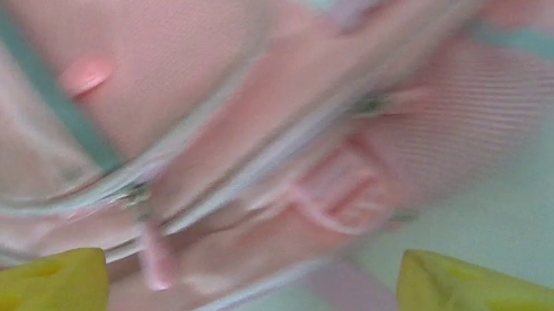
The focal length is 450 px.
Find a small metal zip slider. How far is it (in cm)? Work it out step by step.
Pixel: (158, 263)
Edges: (128, 186), (168, 287)
Span in pixels = √((168 − 128)² + (287 − 186)²) = 109 px
Actual span ≈ 4.5 cm
Distance = focal length × actual span / span in pixels = 450 × 4.5 / 109 = 18.6 cm
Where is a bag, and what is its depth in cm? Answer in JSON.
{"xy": [156, 68], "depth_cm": 17.8}
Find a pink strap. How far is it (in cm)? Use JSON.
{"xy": [354, 293], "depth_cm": 23.0}
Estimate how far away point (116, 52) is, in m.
0.183
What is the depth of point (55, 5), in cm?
19.6
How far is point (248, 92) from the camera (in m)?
0.176
